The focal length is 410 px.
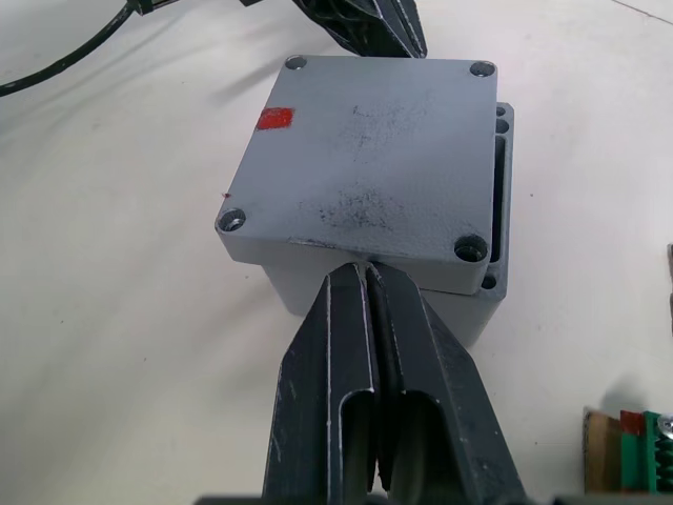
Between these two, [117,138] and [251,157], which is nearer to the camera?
[251,157]

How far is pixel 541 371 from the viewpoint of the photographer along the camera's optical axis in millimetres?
134

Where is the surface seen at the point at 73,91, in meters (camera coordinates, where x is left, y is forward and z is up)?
(0.158, 0.247, 0.094)

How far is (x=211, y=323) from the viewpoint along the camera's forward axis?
0.521ft

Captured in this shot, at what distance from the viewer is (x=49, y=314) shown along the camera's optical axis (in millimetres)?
171

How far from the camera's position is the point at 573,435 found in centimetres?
12.4

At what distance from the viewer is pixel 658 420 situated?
11.4 centimetres

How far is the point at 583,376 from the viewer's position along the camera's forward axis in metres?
0.132

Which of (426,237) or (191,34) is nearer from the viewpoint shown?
(426,237)

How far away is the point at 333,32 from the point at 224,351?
124 mm

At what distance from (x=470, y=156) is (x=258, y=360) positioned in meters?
0.099

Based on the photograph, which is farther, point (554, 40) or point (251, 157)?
point (554, 40)

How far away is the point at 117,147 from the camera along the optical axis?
216 millimetres

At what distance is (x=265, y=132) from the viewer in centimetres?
12.6

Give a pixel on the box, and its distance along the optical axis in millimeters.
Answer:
[486, 304], 105 millimeters

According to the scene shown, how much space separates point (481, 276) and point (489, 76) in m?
0.069

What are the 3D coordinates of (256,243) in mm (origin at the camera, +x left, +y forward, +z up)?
(20, 106, 1)

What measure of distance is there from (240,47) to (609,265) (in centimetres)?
22.6
